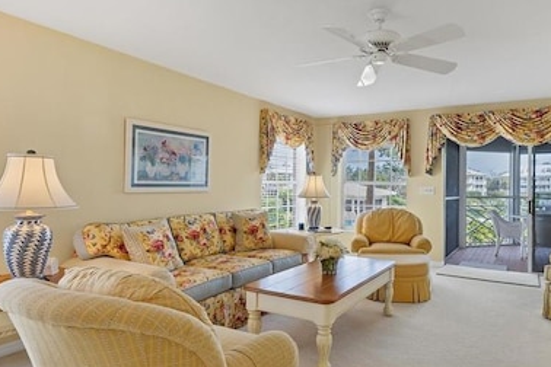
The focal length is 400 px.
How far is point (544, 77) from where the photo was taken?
13.0ft

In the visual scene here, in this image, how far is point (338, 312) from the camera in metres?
2.80

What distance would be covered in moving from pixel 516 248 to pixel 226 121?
4606mm

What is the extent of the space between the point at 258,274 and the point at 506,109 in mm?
4048

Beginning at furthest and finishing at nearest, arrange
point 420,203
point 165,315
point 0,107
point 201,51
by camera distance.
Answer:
point 420,203, point 201,51, point 0,107, point 165,315

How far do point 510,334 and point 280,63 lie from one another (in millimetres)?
3263

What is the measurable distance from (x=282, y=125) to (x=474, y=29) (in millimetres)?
3468

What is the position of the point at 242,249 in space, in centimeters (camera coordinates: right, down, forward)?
(-34, 74, 456)

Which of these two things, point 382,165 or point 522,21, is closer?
point 522,21

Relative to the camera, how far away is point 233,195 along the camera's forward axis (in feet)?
17.4

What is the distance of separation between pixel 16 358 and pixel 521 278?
5495mm

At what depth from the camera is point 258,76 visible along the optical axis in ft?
14.6

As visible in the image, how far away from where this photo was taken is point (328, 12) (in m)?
2.67

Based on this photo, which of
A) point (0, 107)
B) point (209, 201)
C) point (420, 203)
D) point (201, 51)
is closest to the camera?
point (0, 107)

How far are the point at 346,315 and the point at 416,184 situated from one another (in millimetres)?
2930

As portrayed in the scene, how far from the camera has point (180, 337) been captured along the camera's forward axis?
4.56ft

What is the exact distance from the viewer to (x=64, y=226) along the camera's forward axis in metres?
3.56

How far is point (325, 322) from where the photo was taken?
2656mm

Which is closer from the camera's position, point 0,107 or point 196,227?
point 0,107

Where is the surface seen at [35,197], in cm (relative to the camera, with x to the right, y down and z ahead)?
(-139, 8, 257)

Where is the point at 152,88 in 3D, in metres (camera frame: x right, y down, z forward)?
(-1.21, -0.97, 4.22)

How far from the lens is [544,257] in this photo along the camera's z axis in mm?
5207

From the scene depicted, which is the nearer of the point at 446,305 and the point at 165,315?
the point at 165,315
